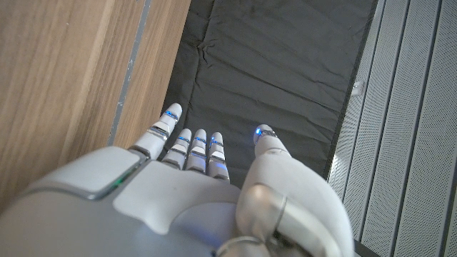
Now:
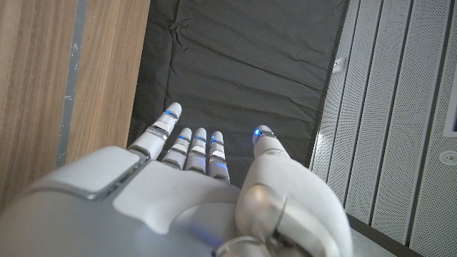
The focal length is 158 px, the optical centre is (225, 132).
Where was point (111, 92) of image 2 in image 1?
[147, 101]
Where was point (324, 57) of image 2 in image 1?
[343, 80]
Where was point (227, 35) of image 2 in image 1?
[249, 55]
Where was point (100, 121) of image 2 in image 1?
[136, 126]
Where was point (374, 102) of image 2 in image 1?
[395, 128]
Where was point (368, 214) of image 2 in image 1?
[390, 249]
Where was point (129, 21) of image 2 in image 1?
[168, 41]
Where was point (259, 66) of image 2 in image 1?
[278, 84]
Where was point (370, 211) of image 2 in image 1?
[391, 246]
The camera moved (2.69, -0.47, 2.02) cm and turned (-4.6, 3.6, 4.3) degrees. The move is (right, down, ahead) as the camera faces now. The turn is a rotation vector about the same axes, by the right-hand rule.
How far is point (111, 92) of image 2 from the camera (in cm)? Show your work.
In image 1: (147, 101)
Lens distortion: small
Corrected for the turn = (147, 101) rotated by (4.6, -3.6, -4.3) degrees = (130, 93)
Disparity in x = 130 - 111 = 19 px
Pixels from centre = 130 - 225 = -95 px
Depth = (focal length · move right - pixels from centre · move ahead) / disparity = (158 · 2.69 - (-95) · 2.02) / 19 = (425.02 - (-191.9)) / 19 = 616.92 / 19 = 32.5 cm
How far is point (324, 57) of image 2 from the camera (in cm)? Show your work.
In image 1: (343, 80)
Lens distortion: small, but non-square pixels can throw off triangulation
Estimated depth ≈ 78.5 cm
